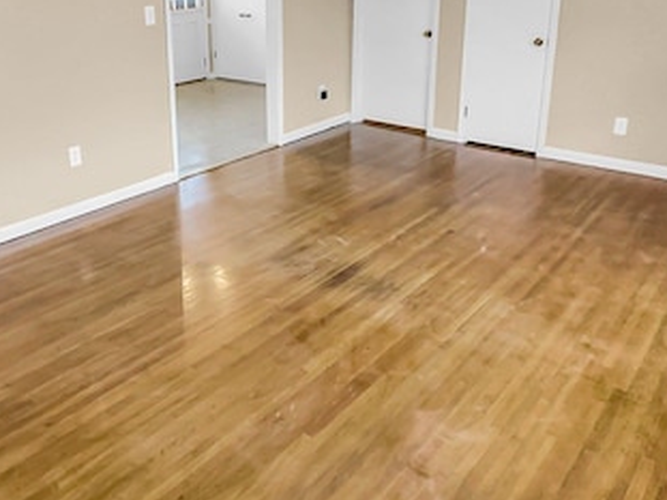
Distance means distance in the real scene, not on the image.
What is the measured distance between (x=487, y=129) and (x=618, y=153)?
109cm

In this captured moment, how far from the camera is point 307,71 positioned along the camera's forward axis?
6776mm

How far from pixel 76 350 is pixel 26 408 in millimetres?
475

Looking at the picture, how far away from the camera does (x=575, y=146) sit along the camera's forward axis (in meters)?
6.15

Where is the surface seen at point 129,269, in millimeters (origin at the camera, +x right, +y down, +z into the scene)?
(-1175, 111, 3962)

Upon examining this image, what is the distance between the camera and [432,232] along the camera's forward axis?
4.62m

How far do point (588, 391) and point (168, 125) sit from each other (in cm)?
360

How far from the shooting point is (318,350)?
3152 mm

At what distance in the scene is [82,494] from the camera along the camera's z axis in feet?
7.18

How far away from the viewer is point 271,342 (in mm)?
3204

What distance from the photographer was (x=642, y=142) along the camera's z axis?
229 inches

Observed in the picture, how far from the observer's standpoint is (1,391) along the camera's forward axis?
2.73 m

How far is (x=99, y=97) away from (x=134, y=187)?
28.4 inches

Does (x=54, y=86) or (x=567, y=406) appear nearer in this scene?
(x=567, y=406)

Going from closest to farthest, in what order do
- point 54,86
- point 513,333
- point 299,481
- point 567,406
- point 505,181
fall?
point 299,481 → point 567,406 → point 513,333 → point 54,86 → point 505,181

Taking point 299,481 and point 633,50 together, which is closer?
point 299,481

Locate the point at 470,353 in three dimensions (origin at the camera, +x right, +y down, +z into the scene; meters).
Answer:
(0.57, 0.45, 3.21)

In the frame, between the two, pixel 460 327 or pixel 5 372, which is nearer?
pixel 5 372

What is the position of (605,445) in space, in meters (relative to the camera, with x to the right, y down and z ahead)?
(0.93, 0.69, 2.64)

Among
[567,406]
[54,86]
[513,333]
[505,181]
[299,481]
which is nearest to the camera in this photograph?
[299,481]

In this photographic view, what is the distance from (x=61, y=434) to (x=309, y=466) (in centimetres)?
93

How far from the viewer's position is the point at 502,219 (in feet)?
16.0

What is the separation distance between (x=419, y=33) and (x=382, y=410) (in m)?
4.88
